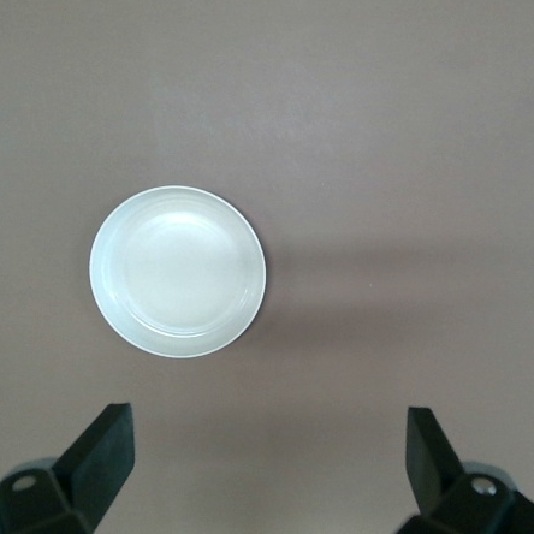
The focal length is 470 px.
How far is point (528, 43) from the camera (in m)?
0.517
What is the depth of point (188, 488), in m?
0.587
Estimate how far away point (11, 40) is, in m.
0.507
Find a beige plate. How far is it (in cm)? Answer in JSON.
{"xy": [177, 273], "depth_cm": 54.4}
